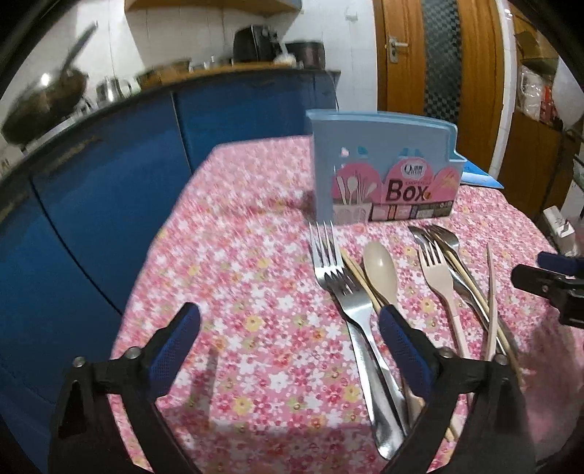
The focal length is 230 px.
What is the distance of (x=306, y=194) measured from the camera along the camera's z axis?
0.284 m

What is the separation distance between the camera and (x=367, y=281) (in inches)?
6.68

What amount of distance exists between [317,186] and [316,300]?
0.381ft

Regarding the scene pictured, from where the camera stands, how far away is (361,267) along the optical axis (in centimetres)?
18.7

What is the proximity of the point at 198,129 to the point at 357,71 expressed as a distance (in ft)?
4.020

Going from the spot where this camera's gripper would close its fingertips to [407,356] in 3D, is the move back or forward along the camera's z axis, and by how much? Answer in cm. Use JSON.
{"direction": "back", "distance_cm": 5.7}

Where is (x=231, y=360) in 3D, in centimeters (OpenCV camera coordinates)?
(-4.0, 7.9, 13.4)

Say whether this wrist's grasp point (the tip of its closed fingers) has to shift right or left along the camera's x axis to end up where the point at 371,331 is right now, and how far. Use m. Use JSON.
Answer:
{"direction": "right", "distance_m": 0.055}

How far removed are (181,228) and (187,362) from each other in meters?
0.167

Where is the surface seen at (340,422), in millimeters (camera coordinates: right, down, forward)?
(29, 104, 97)

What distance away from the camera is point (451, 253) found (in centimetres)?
18.1

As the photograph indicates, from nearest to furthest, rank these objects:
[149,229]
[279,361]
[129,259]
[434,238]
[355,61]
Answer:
[279,361], [434,238], [129,259], [149,229], [355,61]

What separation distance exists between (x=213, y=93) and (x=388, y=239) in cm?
60.0

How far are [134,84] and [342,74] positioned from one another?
1.250 m

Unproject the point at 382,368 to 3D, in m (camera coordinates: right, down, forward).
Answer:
(0.059, 0.081, 0.120)

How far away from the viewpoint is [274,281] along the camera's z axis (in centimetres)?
18.3

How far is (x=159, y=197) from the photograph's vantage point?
477 mm

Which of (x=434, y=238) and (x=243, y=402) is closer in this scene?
(x=243, y=402)

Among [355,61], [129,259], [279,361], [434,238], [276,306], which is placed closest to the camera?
[279,361]

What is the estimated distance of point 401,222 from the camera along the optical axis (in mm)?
230

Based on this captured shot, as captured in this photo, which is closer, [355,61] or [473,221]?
[473,221]

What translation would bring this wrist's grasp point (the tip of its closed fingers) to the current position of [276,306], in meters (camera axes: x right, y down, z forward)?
(-0.011, 0.012, 0.035)

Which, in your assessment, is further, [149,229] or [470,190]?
[149,229]

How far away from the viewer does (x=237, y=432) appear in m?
0.096

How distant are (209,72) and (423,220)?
1.971ft

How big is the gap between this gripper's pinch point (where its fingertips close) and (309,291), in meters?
0.046

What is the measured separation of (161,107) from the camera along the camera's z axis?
38.6 centimetres
